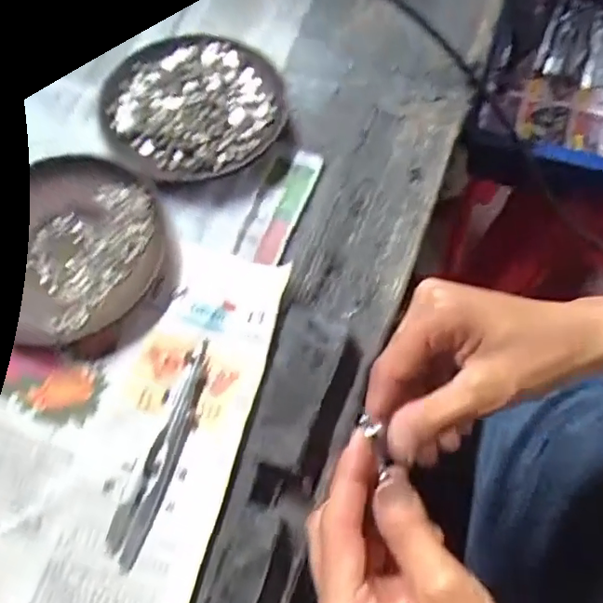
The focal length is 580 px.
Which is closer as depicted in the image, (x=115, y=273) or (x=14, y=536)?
(x=14, y=536)

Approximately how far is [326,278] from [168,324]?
9.2cm

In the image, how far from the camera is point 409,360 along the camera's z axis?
0.267 metres

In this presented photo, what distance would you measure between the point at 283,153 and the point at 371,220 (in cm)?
7.1

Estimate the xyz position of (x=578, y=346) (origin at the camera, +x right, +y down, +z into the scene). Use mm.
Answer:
(127, 21, 266)

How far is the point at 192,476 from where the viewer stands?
0.942 feet

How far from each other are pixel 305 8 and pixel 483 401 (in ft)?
1.022

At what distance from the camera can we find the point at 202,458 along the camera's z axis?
0.947 feet

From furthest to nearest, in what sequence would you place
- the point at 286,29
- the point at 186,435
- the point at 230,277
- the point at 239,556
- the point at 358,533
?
the point at 286,29, the point at 230,277, the point at 186,435, the point at 239,556, the point at 358,533

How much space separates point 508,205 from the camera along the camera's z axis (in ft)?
1.863

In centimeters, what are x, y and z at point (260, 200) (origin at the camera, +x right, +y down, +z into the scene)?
(-2.5, -6.0, 34.6)

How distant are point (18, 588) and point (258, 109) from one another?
0.290 meters

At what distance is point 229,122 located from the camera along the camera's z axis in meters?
0.357

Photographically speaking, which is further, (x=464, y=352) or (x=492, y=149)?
(x=492, y=149)

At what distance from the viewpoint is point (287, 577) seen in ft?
0.893

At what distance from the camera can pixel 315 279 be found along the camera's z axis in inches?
13.05

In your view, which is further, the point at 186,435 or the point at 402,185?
the point at 402,185

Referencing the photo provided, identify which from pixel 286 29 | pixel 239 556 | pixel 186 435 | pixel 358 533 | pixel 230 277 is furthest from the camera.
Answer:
pixel 286 29

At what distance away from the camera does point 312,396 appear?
0.926 ft

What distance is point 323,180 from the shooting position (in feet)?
1.174

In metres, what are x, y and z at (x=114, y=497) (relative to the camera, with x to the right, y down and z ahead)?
(-0.093, 0.098, 0.289)

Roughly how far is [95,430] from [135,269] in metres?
0.089

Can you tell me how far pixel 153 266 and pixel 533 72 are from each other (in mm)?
444
